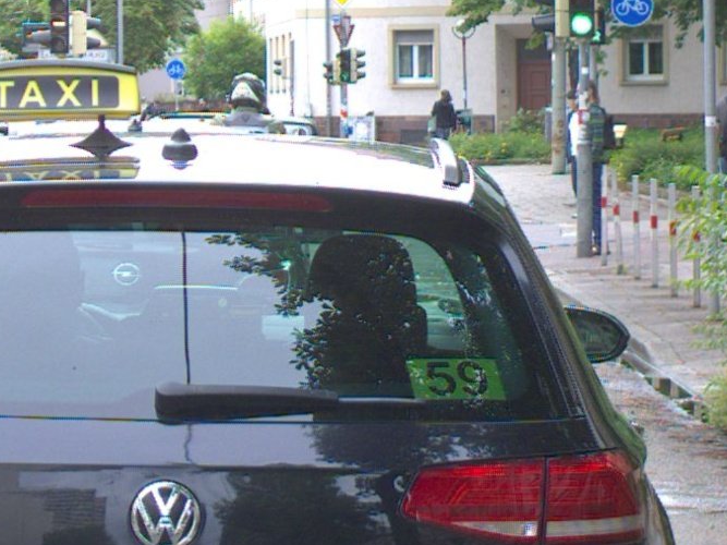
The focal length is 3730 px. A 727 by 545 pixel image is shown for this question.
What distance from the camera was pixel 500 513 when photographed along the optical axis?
5853 millimetres

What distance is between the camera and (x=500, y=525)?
5.83 m

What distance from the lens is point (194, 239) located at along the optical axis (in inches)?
242

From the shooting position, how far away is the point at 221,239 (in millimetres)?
6168

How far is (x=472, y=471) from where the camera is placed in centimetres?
588

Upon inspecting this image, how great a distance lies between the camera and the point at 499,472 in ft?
19.4
